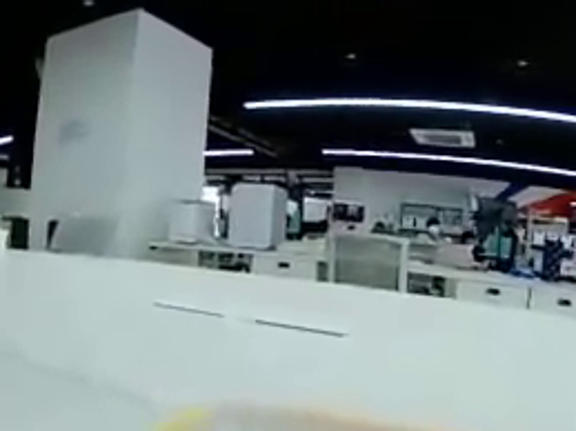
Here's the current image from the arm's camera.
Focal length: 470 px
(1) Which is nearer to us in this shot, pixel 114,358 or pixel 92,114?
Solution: pixel 114,358
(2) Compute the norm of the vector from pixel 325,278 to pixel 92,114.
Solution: 2.14 metres
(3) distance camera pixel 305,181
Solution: 5.62 metres
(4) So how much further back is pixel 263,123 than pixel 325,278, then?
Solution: 3.14 metres
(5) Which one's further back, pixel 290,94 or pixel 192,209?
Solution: pixel 290,94
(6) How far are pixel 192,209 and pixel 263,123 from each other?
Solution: 2.90 metres
